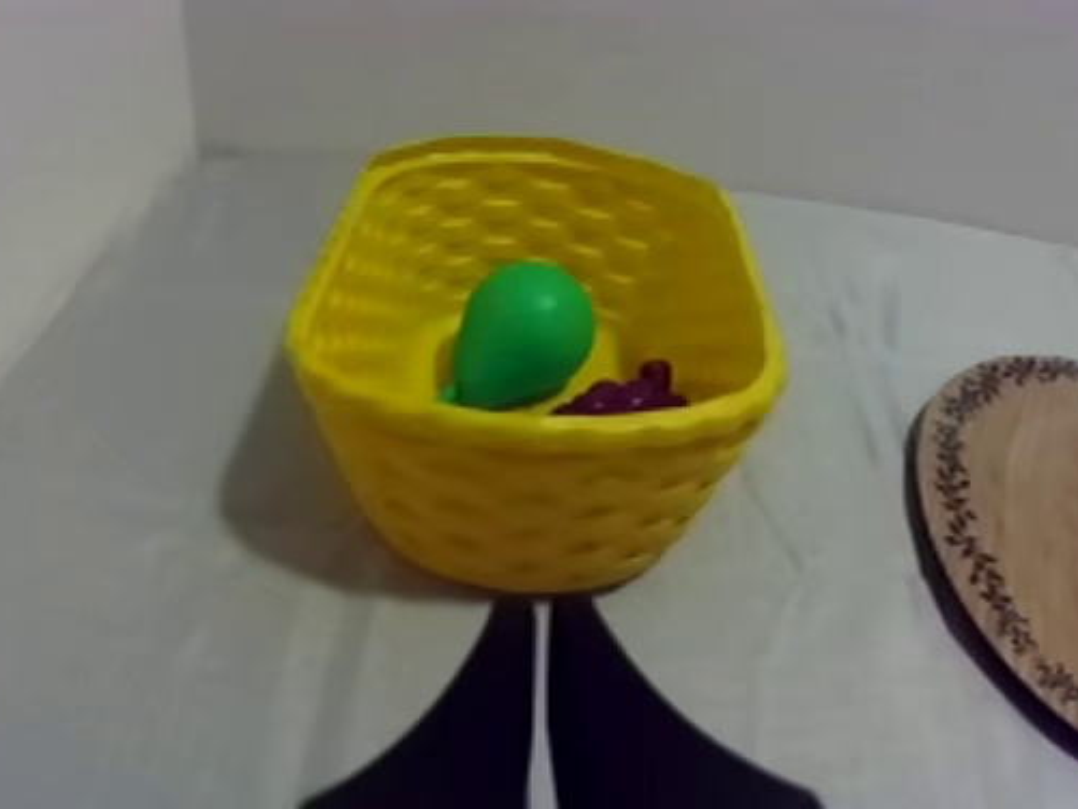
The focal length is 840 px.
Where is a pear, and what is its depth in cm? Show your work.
Location: (523, 334)
Edges: (461, 322), (588, 354)
Size in the image = sqrt((588 - 461)^2 + (354 - 322)^2) = 131 px
Physical size: about 6.5 cm
Depth = focal length * physical size / size in the image = 840 * 6.5 / 131 = 41.7 cm
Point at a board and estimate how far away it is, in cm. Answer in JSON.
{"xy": [1029, 498], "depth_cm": 38.5}
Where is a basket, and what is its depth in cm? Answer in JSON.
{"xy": [532, 506], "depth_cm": 29.2}
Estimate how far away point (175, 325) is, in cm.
48.3
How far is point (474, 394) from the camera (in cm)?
41.3
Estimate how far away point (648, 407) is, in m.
0.371
